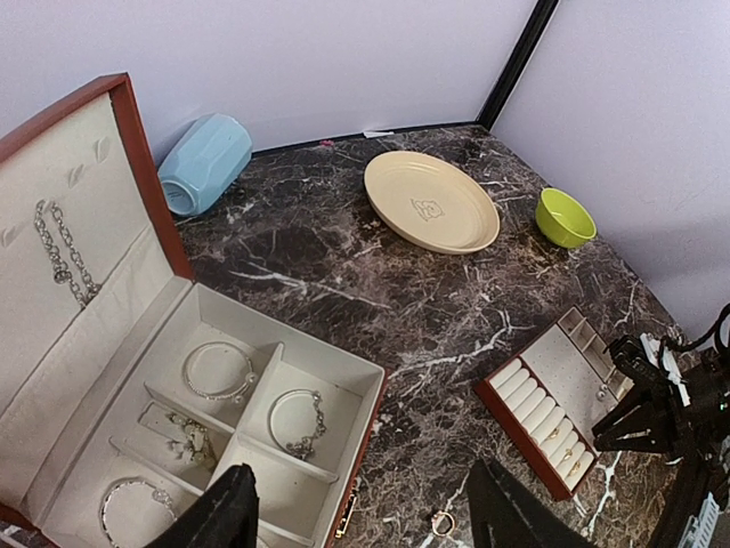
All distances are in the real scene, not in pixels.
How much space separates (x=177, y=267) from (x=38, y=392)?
146mm

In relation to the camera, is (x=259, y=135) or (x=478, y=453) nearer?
(x=478, y=453)

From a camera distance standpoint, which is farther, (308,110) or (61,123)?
(308,110)

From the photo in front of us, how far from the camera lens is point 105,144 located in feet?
0.638

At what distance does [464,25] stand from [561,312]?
0.508 m

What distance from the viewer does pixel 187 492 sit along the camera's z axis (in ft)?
0.788

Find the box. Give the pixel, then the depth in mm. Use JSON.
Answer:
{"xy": [146, 182], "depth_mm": 231}

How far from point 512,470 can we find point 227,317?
0.985ft

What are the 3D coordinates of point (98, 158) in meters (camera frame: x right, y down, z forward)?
(-0.154, -0.070, 0.192)

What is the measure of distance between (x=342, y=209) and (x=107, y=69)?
1.075 ft

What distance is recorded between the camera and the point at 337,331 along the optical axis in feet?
1.235

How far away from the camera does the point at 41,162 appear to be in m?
0.152

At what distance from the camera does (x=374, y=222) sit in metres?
0.490

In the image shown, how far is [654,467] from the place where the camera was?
0.360 m

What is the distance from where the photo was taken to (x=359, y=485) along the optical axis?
0.288m

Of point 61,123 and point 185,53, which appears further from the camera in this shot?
point 185,53

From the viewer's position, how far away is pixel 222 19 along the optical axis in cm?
35.5

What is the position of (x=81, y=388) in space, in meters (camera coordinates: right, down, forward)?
(-0.182, 0.075, 0.209)
